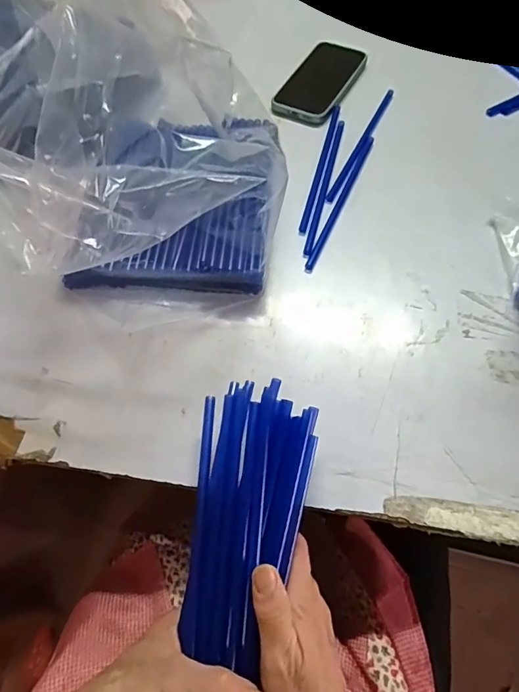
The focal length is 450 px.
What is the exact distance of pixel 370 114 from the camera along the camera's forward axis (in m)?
0.577

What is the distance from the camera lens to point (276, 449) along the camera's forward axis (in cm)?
32.7

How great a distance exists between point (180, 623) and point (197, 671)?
39mm

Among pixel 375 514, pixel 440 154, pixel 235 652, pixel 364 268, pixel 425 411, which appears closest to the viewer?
pixel 235 652

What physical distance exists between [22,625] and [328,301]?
77.2cm

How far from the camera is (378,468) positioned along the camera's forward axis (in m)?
0.371

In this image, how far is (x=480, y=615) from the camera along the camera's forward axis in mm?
981

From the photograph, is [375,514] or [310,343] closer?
[375,514]

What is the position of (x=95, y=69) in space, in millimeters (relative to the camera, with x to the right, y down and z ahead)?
(-157, -265, 429)

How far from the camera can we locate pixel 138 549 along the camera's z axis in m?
0.462

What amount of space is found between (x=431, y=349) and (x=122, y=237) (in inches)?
11.44

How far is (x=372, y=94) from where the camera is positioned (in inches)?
23.45

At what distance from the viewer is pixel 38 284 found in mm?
468

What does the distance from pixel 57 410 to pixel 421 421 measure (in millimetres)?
322

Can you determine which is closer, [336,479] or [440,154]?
[336,479]

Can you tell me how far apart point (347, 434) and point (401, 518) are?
0.077 meters

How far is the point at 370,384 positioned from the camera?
0.407m

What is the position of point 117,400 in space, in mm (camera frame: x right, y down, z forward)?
(-128, 50, 405)

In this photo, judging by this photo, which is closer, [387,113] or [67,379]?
[67,379]

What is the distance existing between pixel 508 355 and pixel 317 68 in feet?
1.521

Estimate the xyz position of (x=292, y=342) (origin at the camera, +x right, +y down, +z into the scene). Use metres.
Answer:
(0.031, -0.003, 0.430)

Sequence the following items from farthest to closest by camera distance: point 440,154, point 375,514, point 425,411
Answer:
point 440,154
point 425,411
point 375,514

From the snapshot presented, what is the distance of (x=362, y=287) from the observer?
1.504ft
